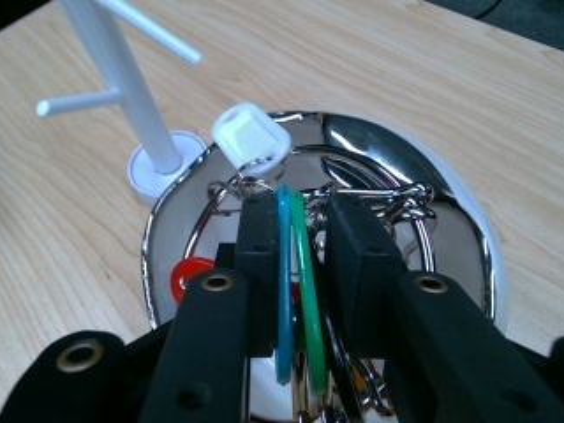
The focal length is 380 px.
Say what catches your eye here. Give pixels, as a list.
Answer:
- red tag (189, 275)

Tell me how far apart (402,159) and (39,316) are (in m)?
0.235

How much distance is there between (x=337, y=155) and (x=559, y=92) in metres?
0.255

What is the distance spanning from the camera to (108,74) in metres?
0.190

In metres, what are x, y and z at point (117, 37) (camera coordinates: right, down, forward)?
(-0.078, -0.083, 0.179)

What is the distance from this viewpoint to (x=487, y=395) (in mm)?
49

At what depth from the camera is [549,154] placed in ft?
0.831

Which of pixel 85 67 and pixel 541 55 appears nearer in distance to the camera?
pixel 541 55

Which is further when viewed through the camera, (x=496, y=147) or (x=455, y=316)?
(x=496, y=147)

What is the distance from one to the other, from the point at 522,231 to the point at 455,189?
0.143 metres

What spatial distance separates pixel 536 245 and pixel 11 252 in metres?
0.335

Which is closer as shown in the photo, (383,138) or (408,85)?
(383,138)

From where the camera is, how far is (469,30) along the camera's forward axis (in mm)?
320

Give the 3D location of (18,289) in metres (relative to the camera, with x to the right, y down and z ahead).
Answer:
(-0.172, 0.051, 0.243)

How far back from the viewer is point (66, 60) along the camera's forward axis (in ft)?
1.177

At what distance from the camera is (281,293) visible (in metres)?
0.082

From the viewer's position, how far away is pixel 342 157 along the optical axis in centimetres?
11.3

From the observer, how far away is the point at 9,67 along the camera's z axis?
0.364 m
